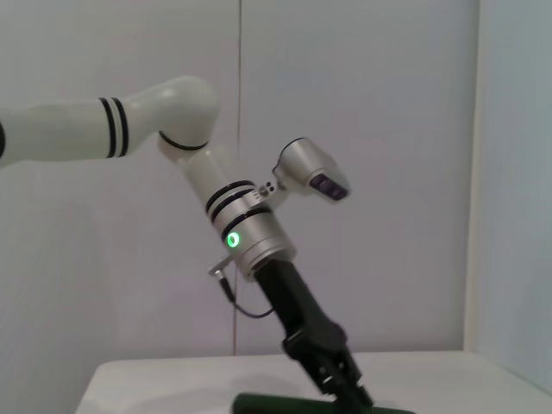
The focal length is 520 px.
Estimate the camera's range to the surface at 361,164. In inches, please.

30.6 inches.

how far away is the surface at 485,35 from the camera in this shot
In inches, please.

30.4 inches.

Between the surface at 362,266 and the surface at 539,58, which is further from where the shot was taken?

The surface at 362,266.

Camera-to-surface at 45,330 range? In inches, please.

28.4 inches.

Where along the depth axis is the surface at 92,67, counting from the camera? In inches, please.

27.6 inches.

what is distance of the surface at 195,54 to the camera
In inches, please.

28.4 inches.

